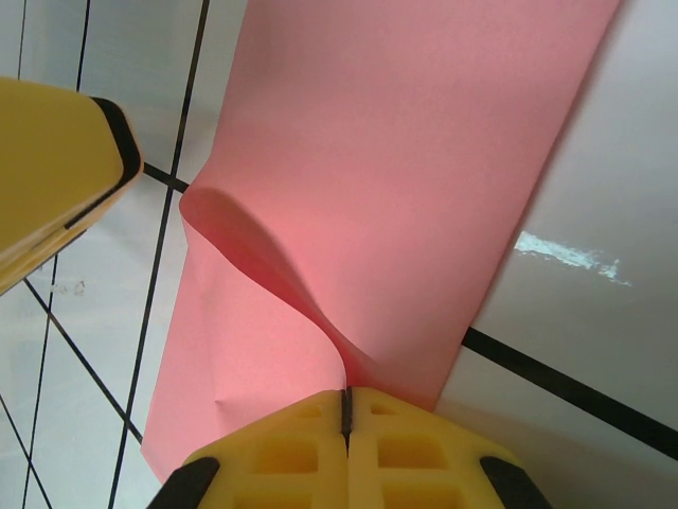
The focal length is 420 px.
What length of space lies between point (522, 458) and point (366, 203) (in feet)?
0.192

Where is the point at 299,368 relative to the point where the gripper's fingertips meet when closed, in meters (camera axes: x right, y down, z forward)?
(-0.012, -0.007, 0.012)

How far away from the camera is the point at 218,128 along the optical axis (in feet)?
0.425

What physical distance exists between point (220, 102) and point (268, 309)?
0.066 m

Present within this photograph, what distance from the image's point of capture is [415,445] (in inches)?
2.80

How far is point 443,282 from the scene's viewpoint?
83mm

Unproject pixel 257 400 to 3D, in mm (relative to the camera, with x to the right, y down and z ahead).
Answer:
(-22, 39, 115)

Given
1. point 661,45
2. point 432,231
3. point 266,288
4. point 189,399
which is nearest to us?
point 661,45

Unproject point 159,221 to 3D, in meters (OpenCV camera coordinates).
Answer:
(-0.066, -0.014, 0.153)

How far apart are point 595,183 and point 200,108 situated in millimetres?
116

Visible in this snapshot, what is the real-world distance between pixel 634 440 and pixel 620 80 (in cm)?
5.6

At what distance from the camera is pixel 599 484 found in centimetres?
6.7

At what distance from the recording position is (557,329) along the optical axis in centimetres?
7.0

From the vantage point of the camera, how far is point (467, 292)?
8.0 cm

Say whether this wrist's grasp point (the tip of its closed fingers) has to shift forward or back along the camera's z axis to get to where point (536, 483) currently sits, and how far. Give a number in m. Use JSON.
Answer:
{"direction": "back", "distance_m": 0.020}

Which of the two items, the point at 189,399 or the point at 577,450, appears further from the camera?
the point at 189,399

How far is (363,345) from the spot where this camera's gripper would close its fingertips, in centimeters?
1.6

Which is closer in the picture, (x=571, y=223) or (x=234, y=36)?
(x=571, y=223)

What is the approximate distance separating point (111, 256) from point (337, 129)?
0.420 ft

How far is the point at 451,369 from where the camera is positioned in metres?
0.082

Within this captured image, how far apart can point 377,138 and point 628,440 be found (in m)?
0.072

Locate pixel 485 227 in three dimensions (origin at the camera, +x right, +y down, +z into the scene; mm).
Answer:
(27, -6, 78)

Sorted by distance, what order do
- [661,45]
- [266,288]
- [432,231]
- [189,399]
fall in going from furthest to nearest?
[189,399]
[266,288]
[432,231]
[661,45]

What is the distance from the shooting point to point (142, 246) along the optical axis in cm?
16.1

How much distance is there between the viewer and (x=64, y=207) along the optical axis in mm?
65

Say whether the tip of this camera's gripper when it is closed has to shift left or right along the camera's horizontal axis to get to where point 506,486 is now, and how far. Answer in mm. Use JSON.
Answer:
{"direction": "right", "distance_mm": 21}

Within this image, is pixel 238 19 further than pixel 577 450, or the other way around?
pixel 238 19
